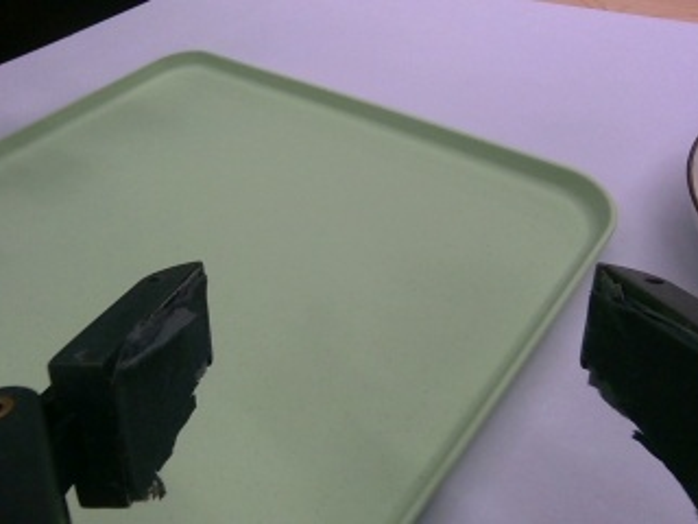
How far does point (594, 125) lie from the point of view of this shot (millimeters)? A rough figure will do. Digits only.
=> 283
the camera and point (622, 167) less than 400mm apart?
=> yep
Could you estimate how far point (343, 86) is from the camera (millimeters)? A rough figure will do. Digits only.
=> 356
